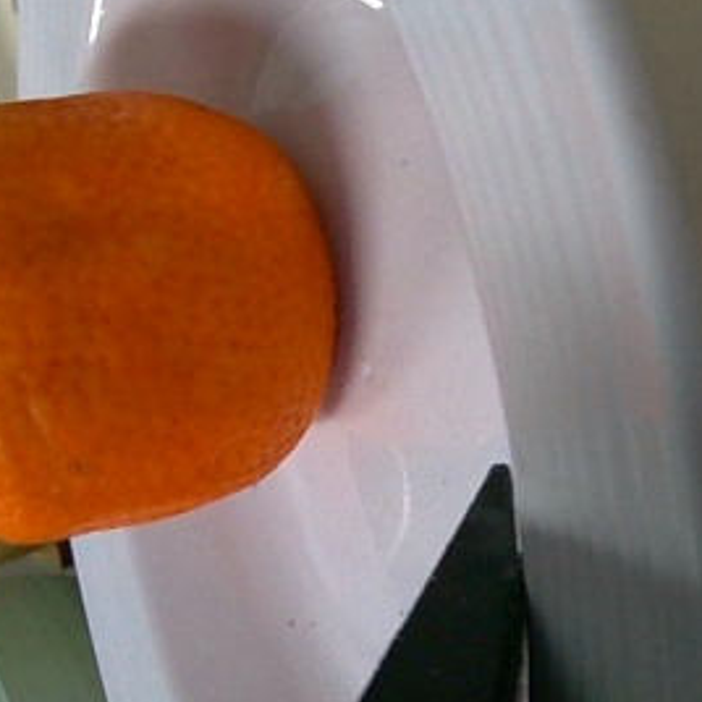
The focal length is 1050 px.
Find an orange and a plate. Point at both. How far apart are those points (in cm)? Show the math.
Orange: pixel (92, 281), depth ≈ 13.8 cm
Plate: pixel (517, 286), depth ≈ 7.4 cm
Difference in the image plane ≈ 5.2 cm
Depth difference = 13.8 - 7.4 = 6.4 cm
Total distance = √(difference in the image plane² + depth difference²) = √(5.2² + 6.4²) = 8.2 cm
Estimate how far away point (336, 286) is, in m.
0.168
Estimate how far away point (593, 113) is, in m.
0.062
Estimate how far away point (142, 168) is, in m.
0.148
